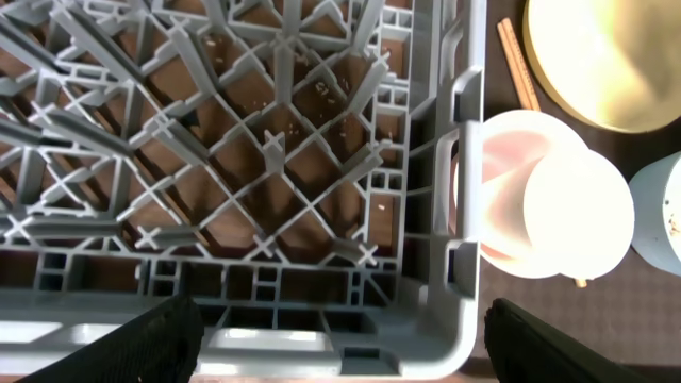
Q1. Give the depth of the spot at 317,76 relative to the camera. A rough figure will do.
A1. approx. 27 cm

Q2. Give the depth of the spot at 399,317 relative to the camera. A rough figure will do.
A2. approx. 23 cm

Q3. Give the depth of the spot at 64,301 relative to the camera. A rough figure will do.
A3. approx. 21 cm

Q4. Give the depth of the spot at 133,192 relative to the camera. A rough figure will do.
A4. approx. 24 cm

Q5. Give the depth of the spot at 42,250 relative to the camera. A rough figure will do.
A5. approx. 22 cm

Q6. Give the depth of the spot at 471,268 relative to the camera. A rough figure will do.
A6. approx. 18 cm

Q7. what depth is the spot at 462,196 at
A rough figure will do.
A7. approx. 19 cm

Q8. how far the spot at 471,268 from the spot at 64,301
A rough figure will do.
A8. approx. 24 cm

